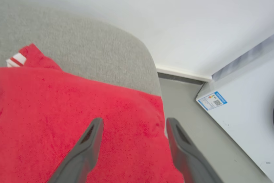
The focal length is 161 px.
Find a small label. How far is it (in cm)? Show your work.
Position in the image: (211, 99)
Endpoints: (202, 106), (222, 97)
Apparent size = sqrt((222 - 202)^2 + (106 - 97)^2) = 22 px
True size ≈ 11.0 cm
Depth = focal length * true size / apparent size = 161 * 11.0 / 22 = 80.5 cm
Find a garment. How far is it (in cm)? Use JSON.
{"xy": [37, 128], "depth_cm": 14.1}
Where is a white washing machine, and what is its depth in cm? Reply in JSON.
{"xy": [251, 128], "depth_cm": 78.0}
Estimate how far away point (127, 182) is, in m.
0.164
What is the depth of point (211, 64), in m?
0.701
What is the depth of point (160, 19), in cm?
45.9
